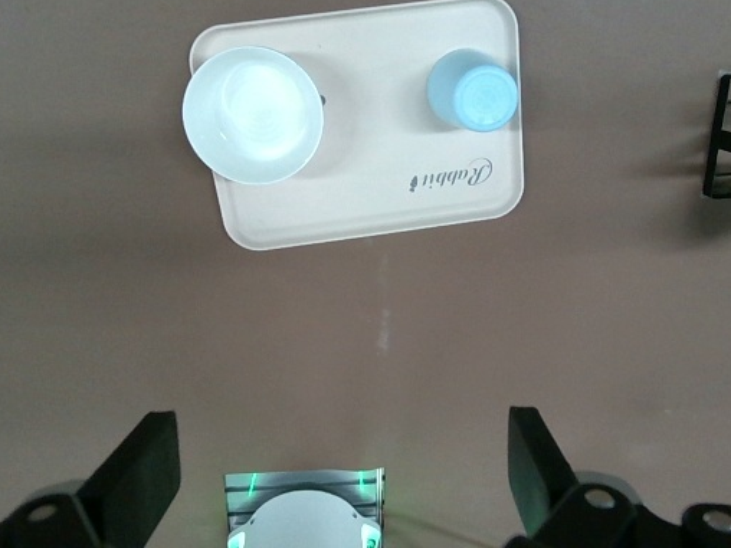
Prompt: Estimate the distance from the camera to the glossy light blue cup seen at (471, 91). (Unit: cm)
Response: 46.1

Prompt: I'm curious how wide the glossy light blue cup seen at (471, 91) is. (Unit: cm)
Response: 6.4

